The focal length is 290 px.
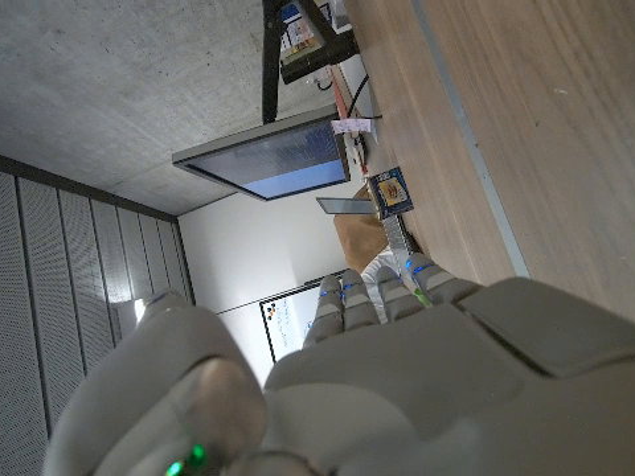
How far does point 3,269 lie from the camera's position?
1.125 meters

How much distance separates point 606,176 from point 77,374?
1.816m

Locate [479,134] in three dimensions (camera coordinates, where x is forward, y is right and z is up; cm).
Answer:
(25.4, 13.0, 7.7)

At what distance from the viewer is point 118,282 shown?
1.677 m

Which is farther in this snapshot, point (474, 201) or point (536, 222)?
point (474, 201)

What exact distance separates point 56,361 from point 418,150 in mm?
1655

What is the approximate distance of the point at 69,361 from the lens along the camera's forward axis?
1262 mm

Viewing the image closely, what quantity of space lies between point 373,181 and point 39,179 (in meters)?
1.719

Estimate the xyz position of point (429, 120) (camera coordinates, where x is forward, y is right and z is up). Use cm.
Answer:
(35.0, 12.4, 12.1)

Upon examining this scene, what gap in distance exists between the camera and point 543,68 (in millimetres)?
172

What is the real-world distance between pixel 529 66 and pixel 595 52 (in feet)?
0.134

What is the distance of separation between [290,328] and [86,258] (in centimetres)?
126.3

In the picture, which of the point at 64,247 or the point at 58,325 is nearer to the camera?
the point at 58,325

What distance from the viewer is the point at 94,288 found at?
4.952ft

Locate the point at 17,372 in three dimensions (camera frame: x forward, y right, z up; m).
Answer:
(1.056, -1.203, -0.495)

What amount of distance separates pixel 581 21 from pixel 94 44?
133.5 centimetres

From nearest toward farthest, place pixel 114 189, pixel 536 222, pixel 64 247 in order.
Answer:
1. pixel 536 222
2. pixel 64 247
3. pixel 114 189

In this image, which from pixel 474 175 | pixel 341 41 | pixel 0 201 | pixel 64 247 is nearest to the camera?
pixel 474 175

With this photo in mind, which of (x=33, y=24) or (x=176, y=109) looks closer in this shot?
(x=33, y=24)

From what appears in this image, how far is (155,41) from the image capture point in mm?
1055

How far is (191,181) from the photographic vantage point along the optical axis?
2024 millimetres

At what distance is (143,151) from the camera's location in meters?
1.570

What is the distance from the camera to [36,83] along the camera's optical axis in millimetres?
1030
